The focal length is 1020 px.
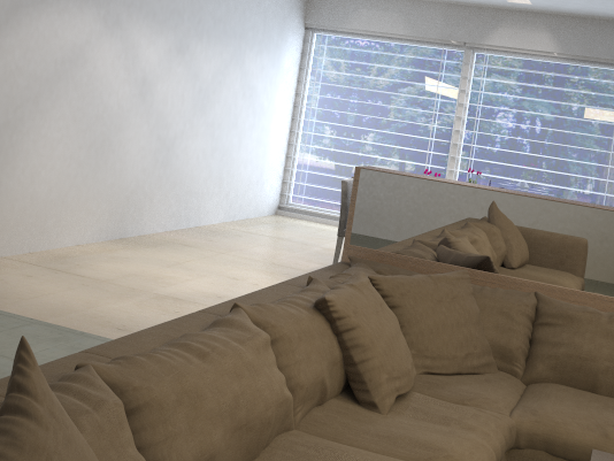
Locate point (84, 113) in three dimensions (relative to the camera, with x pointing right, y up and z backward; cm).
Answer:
(-155, 81, -698)

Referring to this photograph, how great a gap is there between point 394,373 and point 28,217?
4.08 meters

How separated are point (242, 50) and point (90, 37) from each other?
9.09ft

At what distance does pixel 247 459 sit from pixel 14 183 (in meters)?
4.39

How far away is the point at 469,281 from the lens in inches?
149

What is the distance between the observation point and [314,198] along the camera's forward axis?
11244 mm

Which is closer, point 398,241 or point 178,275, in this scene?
point 398,241

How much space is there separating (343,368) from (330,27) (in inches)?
326

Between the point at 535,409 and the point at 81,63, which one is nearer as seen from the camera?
the point at 535,409

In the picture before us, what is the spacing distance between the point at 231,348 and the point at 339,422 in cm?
56

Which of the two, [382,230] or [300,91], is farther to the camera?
[300,91]

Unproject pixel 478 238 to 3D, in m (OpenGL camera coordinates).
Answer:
(0.67, -0.03, -4.09)

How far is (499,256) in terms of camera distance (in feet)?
13.3

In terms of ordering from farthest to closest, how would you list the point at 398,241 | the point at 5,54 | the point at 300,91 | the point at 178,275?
the point at 300,91 > the point at 178,275 > the point at 5,54 > the point at 398,241

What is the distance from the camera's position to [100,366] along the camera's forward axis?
204 centimetres

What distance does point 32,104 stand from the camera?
6349mm

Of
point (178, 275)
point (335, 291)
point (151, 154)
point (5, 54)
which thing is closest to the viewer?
point (335, 291)

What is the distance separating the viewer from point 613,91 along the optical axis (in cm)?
1020

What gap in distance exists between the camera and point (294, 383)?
2768 mm

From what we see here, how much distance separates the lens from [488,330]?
3756 millimetres

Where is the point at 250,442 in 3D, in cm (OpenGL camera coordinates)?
(-13, -47, -236)

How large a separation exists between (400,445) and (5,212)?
13.8ft

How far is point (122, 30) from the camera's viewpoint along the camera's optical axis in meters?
7.24
